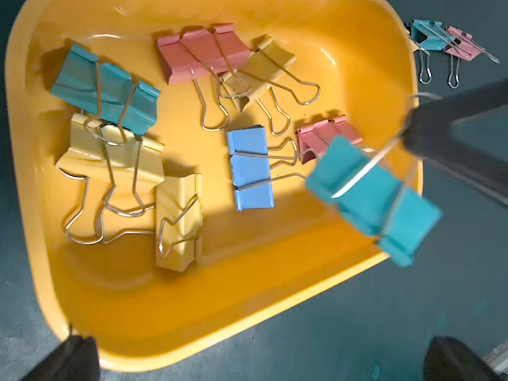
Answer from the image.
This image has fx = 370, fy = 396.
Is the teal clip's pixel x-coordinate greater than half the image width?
yes

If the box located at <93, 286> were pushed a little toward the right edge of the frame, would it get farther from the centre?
no

